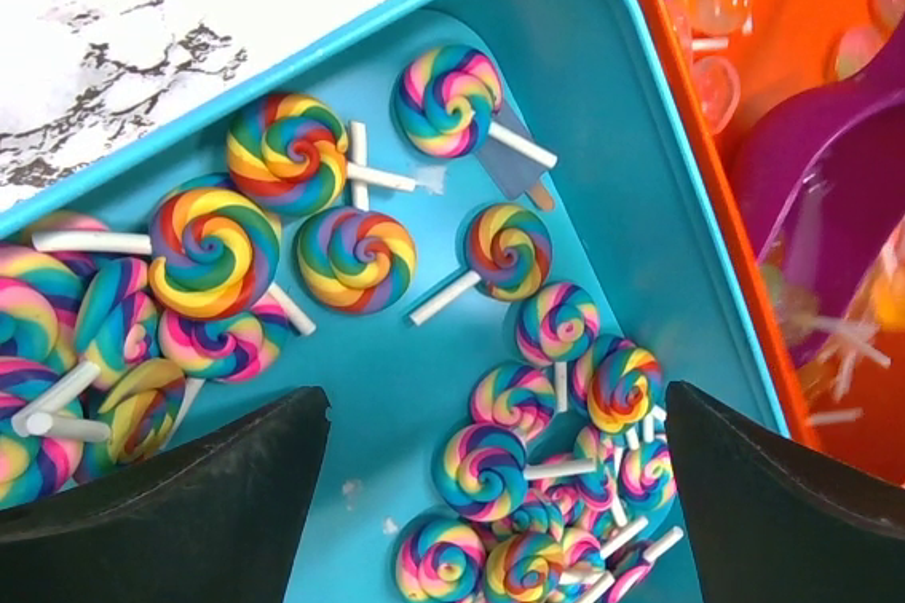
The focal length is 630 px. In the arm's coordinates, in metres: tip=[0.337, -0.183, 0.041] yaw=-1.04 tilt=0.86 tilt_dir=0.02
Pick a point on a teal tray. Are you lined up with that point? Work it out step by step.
Teal tray: at (399, 407)
Going straight down, the gripper lands at: (450, 377)
Error right in the picture: about -0.014 m
Error up in the picture: about -0.006 m
Picture right, in the arm's axes = (cos(yaw), sin(yaw)) = (cos(-1.04), sin(-1.04)) = (0.506, -0.862)
Picture up, in the arm's axes = (-sin(yaw), cos(yaw)) = (0.862, 0.506)
Move = error right * picture right + error up * picture up = -0.014 * (0.506, -0.862) + (-0.006) * (0.862, 0.506) = (-0.012, 0.009) m
Goal = tip + move = (0.337, -0.183) + (-0.012, 0.009) = (0.325, -0.174) m
Length of the move = sqrt((-0.012)^2 + 0.009^2) = 0.015 m
Lined up (within 0.02 m)? 0.015 < 0.02, so yes
